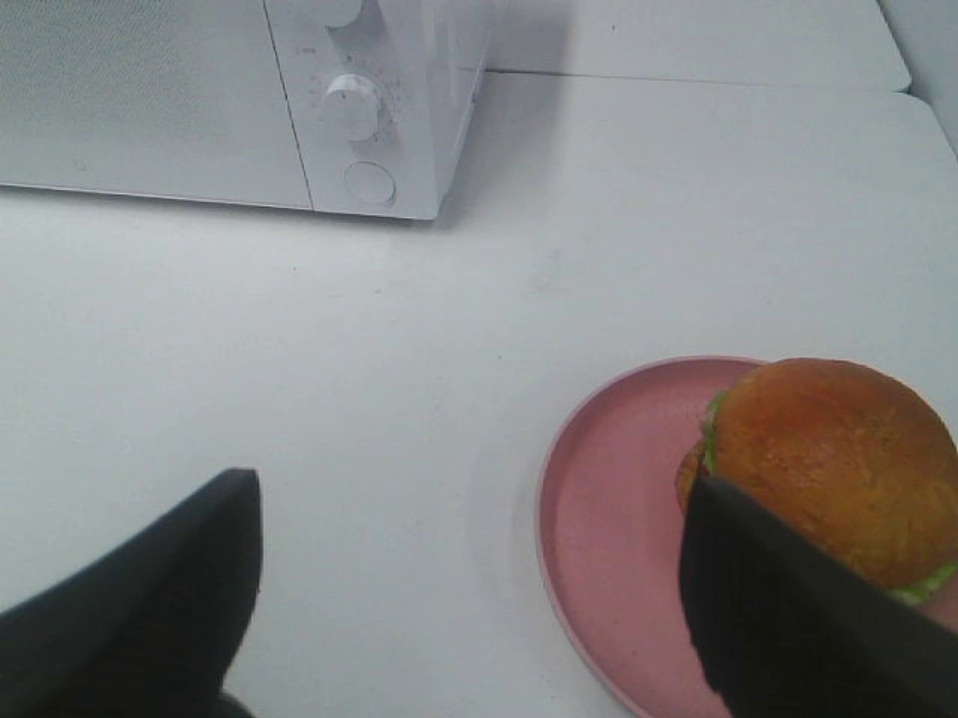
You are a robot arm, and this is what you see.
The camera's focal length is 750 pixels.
Prompt: How far from the camera would you say the burger at 840,462 is? (in cm)
Response: 30.0

Prompt: How far from the camera would you say the pink plate at 614,510 is? (in cm)
Response: 38.8

Prompt: Can you see if the burger at 840,462 is left of the fingertips? Reply YES or NO.
Response: NO

Prompt: Where's the pink plate at 614,510 relative to the claw, left or right?
Response: right

